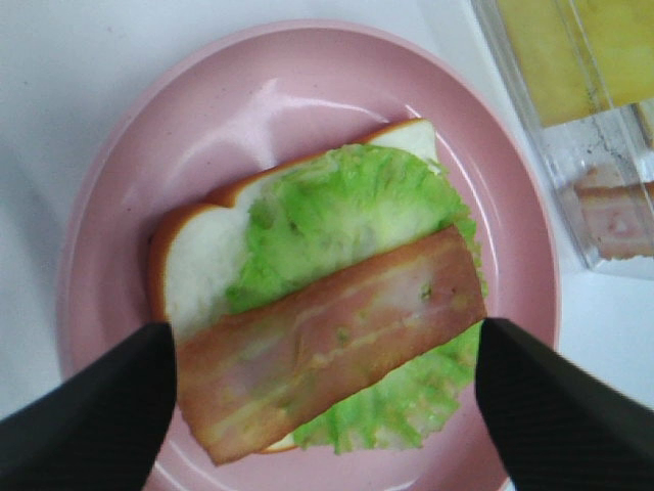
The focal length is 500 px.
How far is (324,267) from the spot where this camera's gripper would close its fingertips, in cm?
6.2

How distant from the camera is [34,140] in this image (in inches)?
6.57

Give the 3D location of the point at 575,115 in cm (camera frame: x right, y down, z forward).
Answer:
(12.6, -5.4, 25.5)

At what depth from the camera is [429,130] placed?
0.217 m

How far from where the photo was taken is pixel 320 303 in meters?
0.176

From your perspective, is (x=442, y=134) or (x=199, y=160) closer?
(x=199, y=160)

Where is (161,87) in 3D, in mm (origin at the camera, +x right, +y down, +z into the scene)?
(-51, -42, 159)

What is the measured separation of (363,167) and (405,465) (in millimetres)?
131

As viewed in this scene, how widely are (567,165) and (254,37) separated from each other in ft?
0.616

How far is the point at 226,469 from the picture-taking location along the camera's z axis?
182 millimetres

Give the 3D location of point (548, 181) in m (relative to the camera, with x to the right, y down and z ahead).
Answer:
(0.127, -0.024, 0.289)

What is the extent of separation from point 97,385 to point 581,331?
0.284 metres

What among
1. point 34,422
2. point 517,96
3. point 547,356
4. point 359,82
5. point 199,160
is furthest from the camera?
point 517,96

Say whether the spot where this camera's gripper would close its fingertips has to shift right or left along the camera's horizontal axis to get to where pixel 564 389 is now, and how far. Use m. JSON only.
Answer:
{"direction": "right", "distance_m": 0.040}

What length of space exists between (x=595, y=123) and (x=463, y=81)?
0.081 metres

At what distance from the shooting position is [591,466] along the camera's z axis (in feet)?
0.245

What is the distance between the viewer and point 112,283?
166 mm

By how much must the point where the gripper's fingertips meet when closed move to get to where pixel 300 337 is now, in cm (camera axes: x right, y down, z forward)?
(-0.8, 0.7, 5.1)

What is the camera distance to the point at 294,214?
0.176m

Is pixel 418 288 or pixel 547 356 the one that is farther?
pixel 418 288

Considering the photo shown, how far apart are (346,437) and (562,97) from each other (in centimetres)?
19.4

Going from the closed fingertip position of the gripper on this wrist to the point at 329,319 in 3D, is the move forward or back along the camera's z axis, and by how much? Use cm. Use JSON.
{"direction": "forward", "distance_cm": 5.6}

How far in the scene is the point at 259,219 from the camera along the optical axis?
0.174 m

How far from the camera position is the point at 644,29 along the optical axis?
0.698 ft

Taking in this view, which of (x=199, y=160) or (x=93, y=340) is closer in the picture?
(x=93, y=340)

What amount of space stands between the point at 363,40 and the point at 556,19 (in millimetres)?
105

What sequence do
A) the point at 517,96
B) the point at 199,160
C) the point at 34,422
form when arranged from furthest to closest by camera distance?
1. the point at 517,96
2. the point at 199,160
3. the point at 34,422
